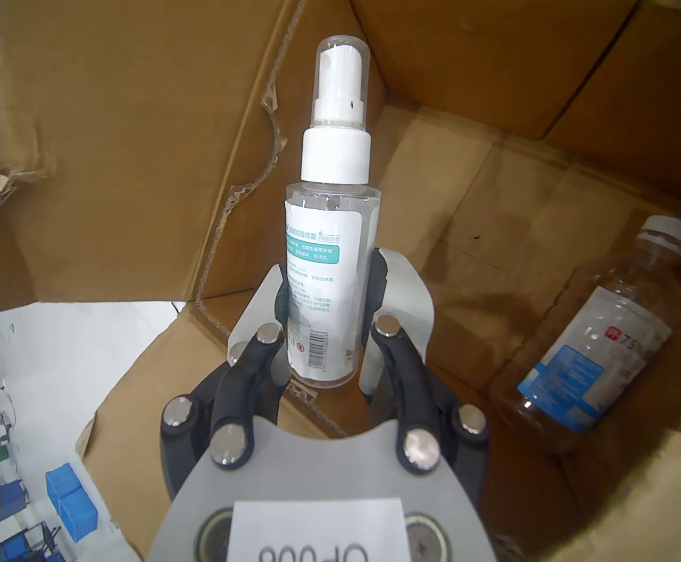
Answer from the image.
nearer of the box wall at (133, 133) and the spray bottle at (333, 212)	the spray bottle
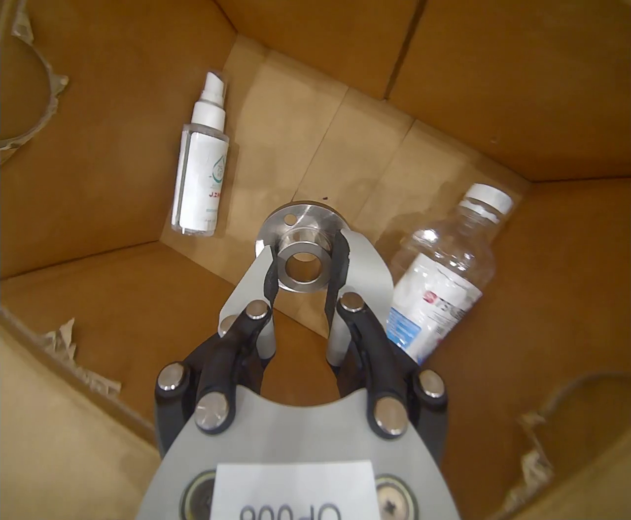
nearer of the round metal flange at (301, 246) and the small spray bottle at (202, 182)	the round metal flange
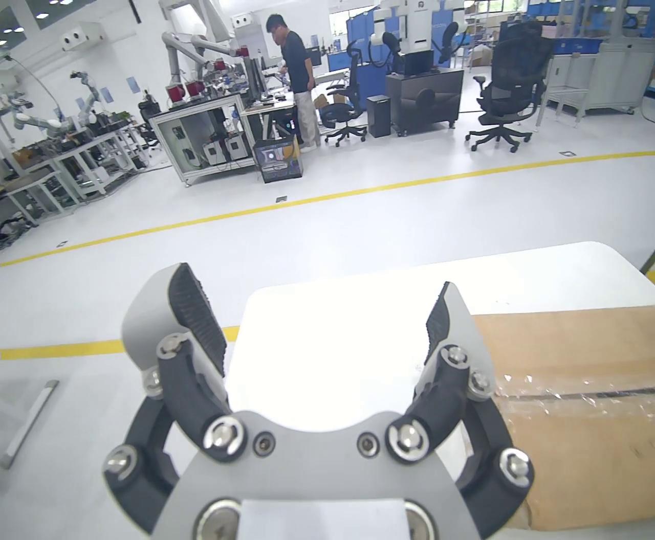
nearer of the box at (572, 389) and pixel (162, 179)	the box at (572, 389)
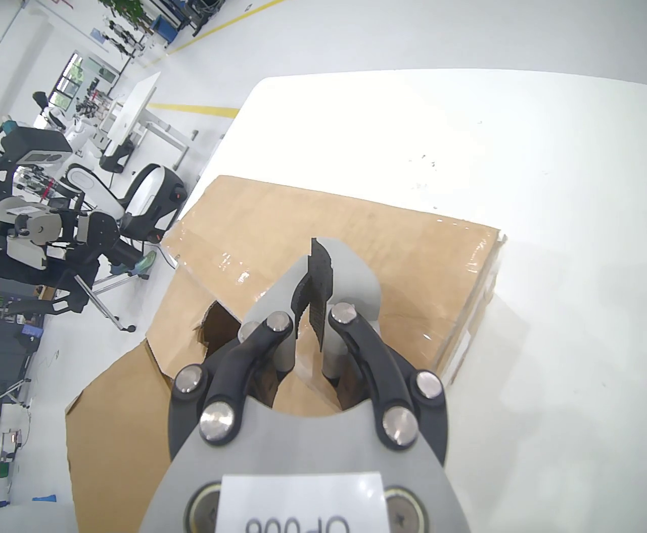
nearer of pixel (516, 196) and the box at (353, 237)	the box at (353, 237)
